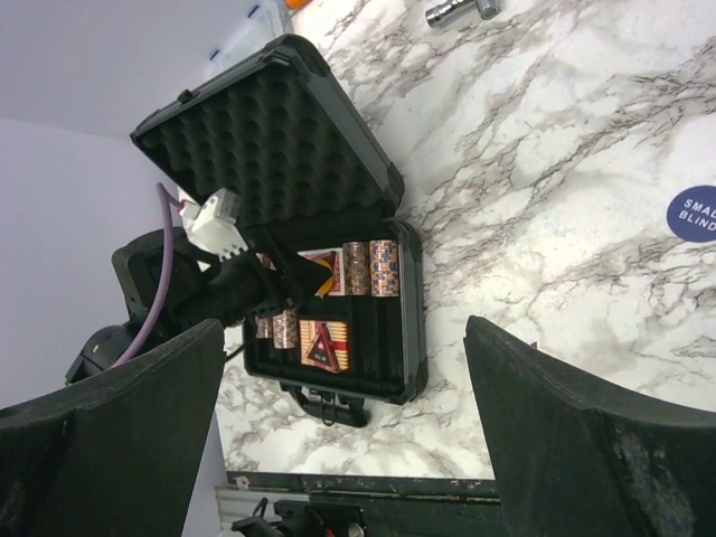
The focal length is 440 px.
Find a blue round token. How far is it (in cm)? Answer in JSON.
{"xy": [694, 212], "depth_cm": 36.8}
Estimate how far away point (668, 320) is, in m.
0.385
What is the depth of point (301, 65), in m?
0.393
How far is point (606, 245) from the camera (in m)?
0.414
